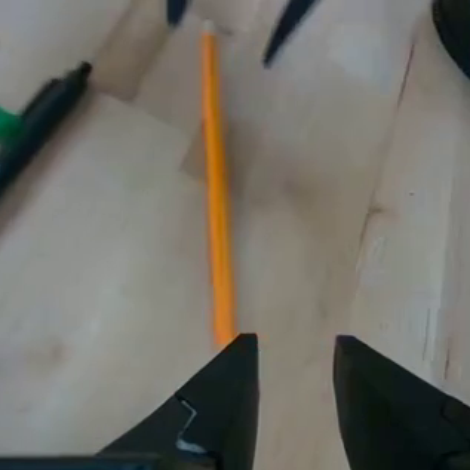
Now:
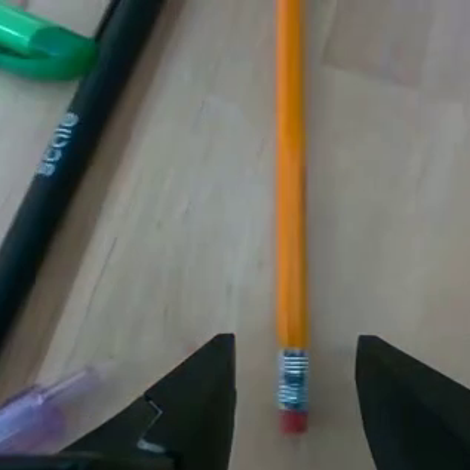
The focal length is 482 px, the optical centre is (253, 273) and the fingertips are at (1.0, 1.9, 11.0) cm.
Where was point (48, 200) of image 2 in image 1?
out of view
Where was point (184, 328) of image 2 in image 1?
[52, 333]
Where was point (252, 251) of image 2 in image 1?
[119, 285]
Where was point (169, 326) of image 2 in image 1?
[41, 330]
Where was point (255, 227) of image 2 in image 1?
[121, 270]
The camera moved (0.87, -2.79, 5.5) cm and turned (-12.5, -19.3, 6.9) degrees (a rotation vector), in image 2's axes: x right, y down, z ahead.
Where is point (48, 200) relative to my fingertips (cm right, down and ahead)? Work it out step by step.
Same point in image 1: out of view, so can't triangulate
Depth ≈ 12.6 cm
Right of the camera = (x − centre x) × depth / focal length = (48 − 253) × 12.6 / 482 = -5.4 cm
Down from the camera = (y − centre y) × depth / focal length = (200 − 273) × 12.6 / 482 = -1.9 cm
Offset = (right, down, depth) − fingertips = (-5.4, -1.9, 12.6) − (1.0, 1.9, 11.0) = (-6.4, -3.8, 1.6) cm
Would the fingertips close on that exact spot? no
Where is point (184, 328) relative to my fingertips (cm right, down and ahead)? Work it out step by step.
Same point in image 1: (52, 333)
Lens distortion: small
With the camera's turn undone = (52, 333) rotated by (12.5, 19.3, -6.9) degrees = (227, 239)
Parallax in y = 239 − 328 = -89 px
Pixels from centre = 239 − 273 = -34 px
Depth = (focal length × move down − pixels from centre × move ahead) / parallax = (482 × (-2.79) − (-34) × 5.5) / (-89) = (-1344.78 − (-187)) / (-89) = -1157.78 / (-89) = 13.0 cm
Right of the camera = (x − centre x) × depth / focal length = (184 − 253) × 13.0 / 482 = -1.9 cm
Down from the camera = (y − centre y) × depth / focal length = (328 − 273) × 13.0 / 482 = 1.5 cm
Offset = (right, down, depth) − fingertips = (-1.9, 1.5, 13.0) − (1.0, 1.9, 11.0) = (-2.9, -0.4, 2.0) cm
Would the fingertips close on that exact spot? no
